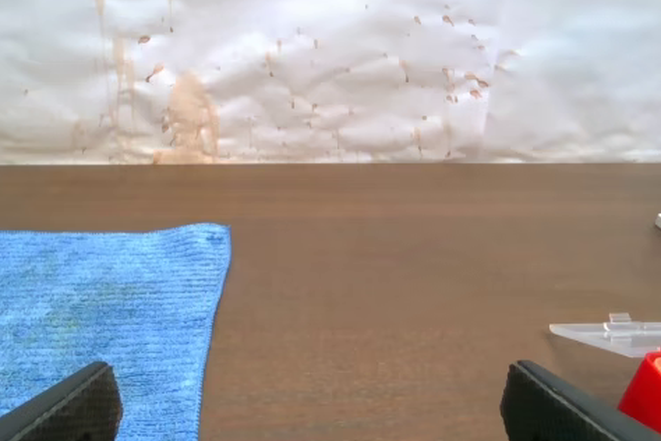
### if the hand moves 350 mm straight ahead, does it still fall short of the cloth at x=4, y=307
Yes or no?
No.

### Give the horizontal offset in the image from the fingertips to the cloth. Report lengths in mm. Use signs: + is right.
-245

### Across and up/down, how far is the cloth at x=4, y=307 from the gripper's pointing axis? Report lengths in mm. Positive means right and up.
-245, -142

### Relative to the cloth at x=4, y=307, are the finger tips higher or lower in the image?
Lower.

